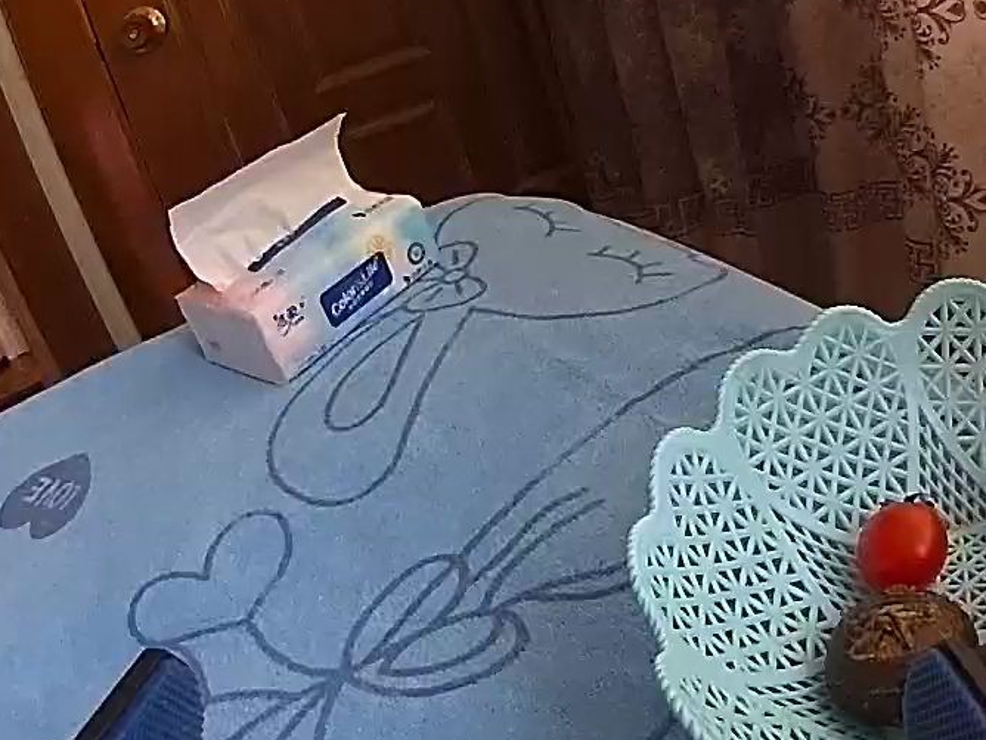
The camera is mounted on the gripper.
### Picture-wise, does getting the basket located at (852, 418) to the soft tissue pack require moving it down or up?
up

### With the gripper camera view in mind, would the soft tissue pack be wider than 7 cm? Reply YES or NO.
YES

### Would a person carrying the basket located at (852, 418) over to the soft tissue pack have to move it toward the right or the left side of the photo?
left

